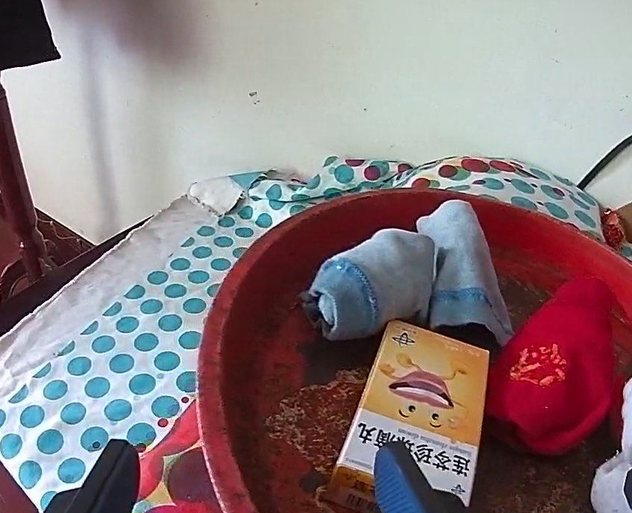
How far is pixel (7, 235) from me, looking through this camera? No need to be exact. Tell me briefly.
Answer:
The camera is 1316 mm from pixel (7, 235).
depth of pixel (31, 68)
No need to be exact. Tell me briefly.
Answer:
The depth is 944 mm.
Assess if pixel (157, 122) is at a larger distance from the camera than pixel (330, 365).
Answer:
yes
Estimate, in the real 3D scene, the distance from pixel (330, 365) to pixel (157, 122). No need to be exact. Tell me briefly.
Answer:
699 mm
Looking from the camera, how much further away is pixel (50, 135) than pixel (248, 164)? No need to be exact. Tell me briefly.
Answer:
Pixel (50, 135) sits 325 mm further back.
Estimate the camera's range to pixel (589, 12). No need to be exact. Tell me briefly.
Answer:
I'd estimate 351 mm.
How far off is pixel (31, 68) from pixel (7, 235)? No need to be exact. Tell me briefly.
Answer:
That's roughly 652 mm.
